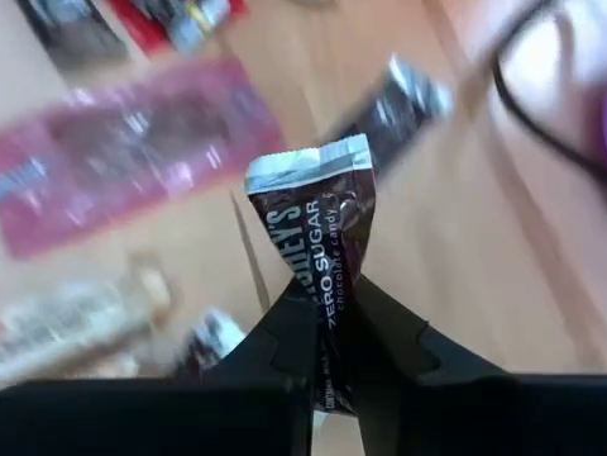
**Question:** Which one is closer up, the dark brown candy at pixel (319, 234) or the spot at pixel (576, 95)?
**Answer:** The dark brown candy at pixel (319, 234)

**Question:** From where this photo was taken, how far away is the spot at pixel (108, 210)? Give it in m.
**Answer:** 0.159 m

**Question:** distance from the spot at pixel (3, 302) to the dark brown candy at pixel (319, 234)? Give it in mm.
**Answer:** 124 mm

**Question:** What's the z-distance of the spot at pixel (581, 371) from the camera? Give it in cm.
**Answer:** 17.2 cm

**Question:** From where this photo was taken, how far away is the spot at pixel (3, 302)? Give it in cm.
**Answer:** 14.3 cm

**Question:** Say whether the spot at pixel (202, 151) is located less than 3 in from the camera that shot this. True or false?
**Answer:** False

